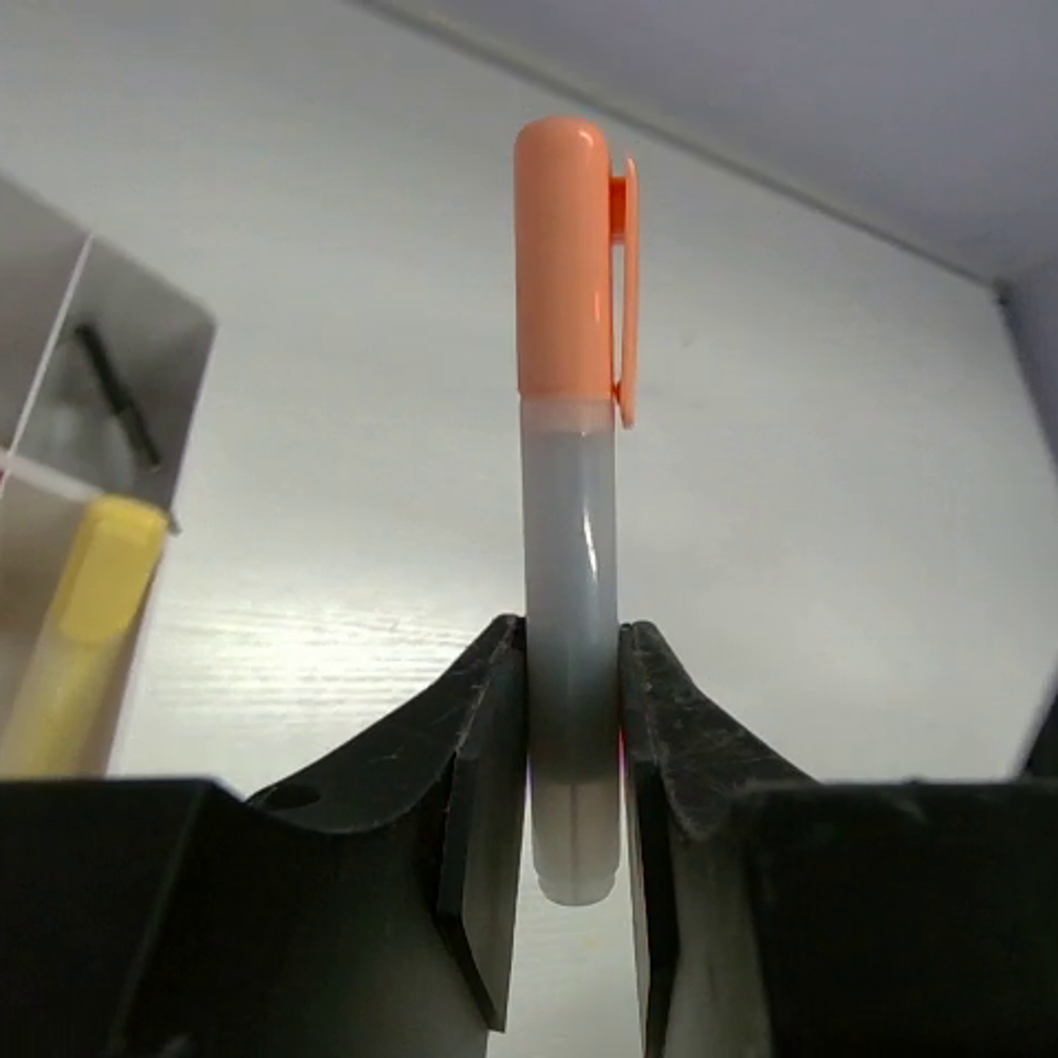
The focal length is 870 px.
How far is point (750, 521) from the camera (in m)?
0.554
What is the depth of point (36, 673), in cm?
26.3
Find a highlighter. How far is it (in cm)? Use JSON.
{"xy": [115, 549], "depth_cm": 25.7}
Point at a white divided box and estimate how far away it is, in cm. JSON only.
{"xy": [3, 274], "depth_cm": 29.4}
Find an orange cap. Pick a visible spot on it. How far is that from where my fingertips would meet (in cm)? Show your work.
Where the fingertips would meet: at (576, 635), depth ≈ 14.9 cm
Orange cap: at (576, 208), depth ≈ 11.7 cm
Forward = object depth - fingertip depth = 11.7 - 14.9 = -3.2 cm
Right of the fingertips ≈ 0.1 cm
Down from the fingertips ≈ -6.1 cm
Distance = sqrt(forward^2 + right^2 + down^2) = sqrt((-3.2)^2 + 0.1^2 + (-6.1)^2) = 6.9 cm
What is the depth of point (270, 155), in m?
0.452
